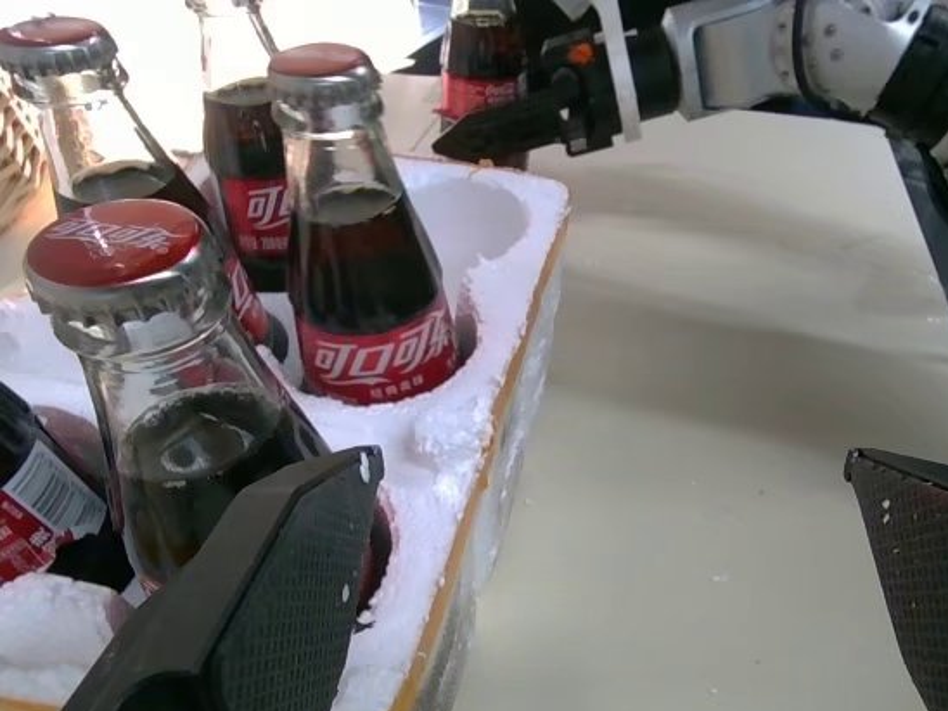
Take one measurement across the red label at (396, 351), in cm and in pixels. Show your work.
Real size ≈ 4.8 cm
Opposite edges: (305, 368), (455, 341)
Size in the image = √((455 − 305)² + (368 − 341)²) = 152 px
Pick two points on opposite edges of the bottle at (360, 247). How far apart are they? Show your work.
Real size ≈ 10.0 cm
Opposite edges: (324, 44), (388, 400)
Size in the image = √((388 − 324)² + (400 − 44)²) = 362 px
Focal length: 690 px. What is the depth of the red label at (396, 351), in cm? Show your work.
Distance = focal length × real size ÷ size in the image = 690 × 4.8 ÷ 152 = 21.8 cm
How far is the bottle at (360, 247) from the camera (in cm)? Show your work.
Distance = focal length × real size ÷ size in the image = 690 × 10.0 ÷ 362 = 19.1 cm
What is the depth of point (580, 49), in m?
0.330
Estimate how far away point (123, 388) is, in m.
0.122
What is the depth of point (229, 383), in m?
0.132
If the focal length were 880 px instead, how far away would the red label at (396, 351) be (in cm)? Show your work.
Distance = focal length × real size ÷ size in the image = 880 × 4.8 ÷ 152 = 27.8 cm
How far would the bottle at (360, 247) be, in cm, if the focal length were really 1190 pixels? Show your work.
Distance = focal length × real size ÷ size in the image = 1190 × 10.0 ÷ 362 = 32.9 cm
